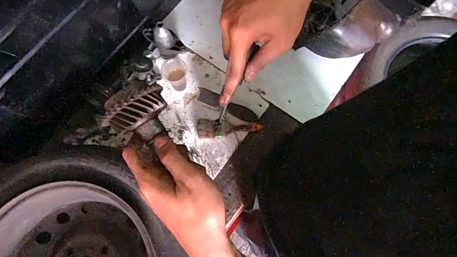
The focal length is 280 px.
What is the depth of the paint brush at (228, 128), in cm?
78.3
